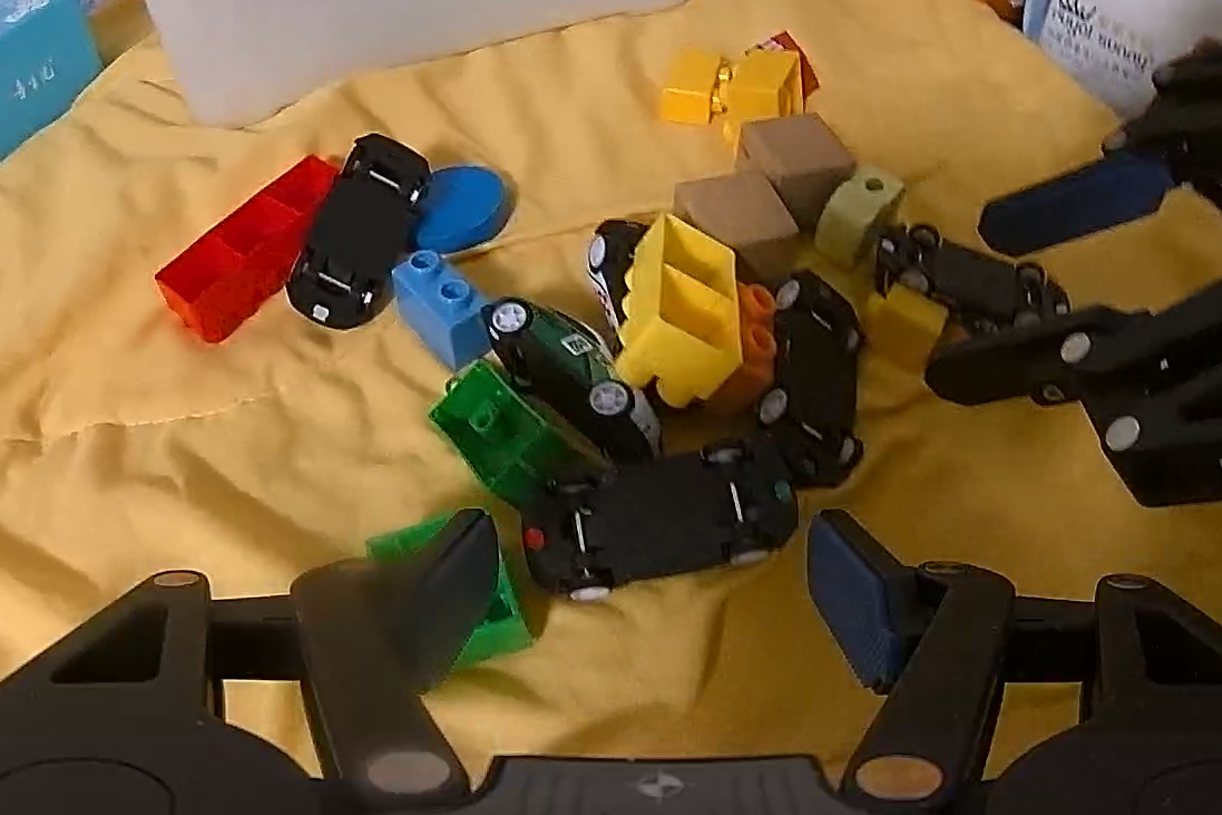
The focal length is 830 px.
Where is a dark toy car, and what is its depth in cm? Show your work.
Location: (549, 355)
Edges: (552, 408), (600, 341)
Size in pixels = √((600 - 552)² + (408 - 341)²) = 82 px
True size ≈ 2.0 cm
Distance from the camera = focal length · true size / size in pixels = 830 · 2.0 / 82 = 20.2 cm
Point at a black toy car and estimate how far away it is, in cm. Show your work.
Location: (716, 505)
Edges: (525, 552), (793, 489)
Size in pixels = √((793 - 525)² + (552 - 489)²) = 275 px
True size ≈ 6.4 cm
Distance from the camera = focal length · true size / size in pixels = 830 · 6.4 / 275 = 19.3 cm
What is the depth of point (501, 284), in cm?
25.2
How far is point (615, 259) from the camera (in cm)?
23.0
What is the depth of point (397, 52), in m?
0.319
